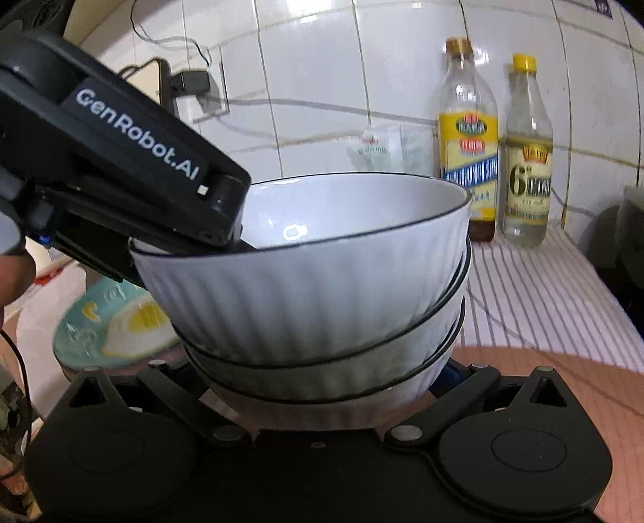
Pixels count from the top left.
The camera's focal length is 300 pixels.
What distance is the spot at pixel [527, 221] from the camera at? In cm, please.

30 centimetres

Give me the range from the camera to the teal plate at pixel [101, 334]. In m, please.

0.23 metres

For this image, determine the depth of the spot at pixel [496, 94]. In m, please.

0.29 metres

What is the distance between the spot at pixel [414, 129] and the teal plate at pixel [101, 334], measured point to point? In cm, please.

45 centimetres

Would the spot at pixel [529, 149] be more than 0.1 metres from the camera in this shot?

yes

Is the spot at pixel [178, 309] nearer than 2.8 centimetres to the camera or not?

no

